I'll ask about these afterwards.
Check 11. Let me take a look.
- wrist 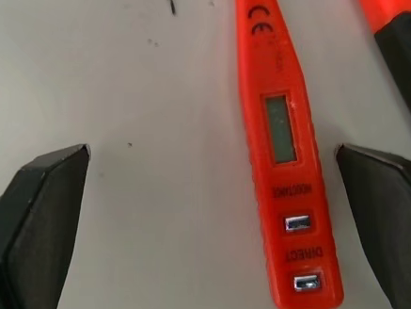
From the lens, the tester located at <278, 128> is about 96 millimeters away.
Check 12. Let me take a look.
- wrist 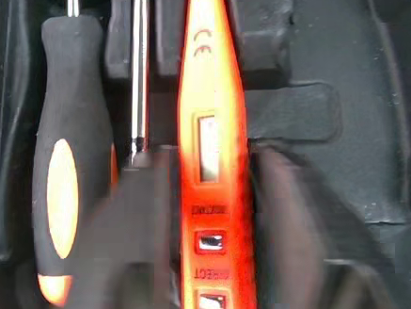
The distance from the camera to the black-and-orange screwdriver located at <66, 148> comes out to 96 millimeters.
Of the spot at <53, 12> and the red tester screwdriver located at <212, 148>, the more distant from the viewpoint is the spot at <53, 12>.
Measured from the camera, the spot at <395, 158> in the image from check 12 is 115 millimeters away.
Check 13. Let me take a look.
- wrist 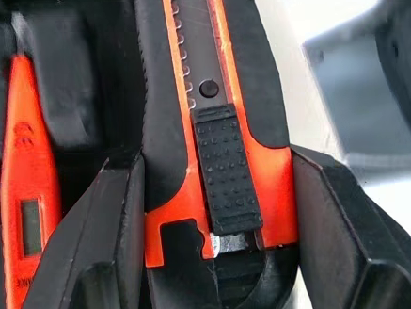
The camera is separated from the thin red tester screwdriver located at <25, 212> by 106 millimeters.
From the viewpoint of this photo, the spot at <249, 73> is 105 millimeters away.
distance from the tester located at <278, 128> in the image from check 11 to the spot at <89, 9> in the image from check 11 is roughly 64 millimeters
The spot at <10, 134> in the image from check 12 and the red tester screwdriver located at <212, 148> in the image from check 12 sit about 57 millimeters from each other.
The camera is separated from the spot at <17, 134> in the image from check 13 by 113 millimeters.
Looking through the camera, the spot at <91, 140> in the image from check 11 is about 103 millimeters away.
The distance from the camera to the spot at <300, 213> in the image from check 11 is 95 millimeters.
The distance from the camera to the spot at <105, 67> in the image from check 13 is 132 millimeters.
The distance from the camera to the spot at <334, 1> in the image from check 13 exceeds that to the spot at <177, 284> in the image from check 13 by 251 millimeters.
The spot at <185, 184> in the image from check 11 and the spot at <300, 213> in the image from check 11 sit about 31 millimeters from each other.
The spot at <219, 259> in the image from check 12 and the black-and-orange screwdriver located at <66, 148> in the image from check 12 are 49 millimeters apart.
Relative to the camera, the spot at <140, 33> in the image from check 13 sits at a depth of 116 millimeters.
